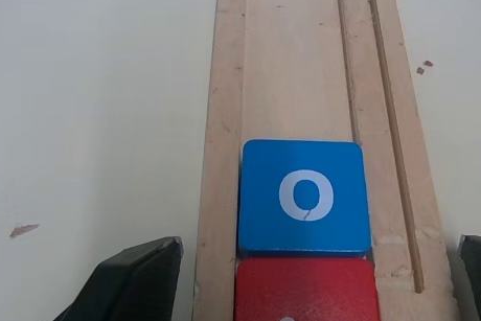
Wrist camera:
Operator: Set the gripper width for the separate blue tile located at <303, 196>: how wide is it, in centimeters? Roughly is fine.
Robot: 3 centimeters
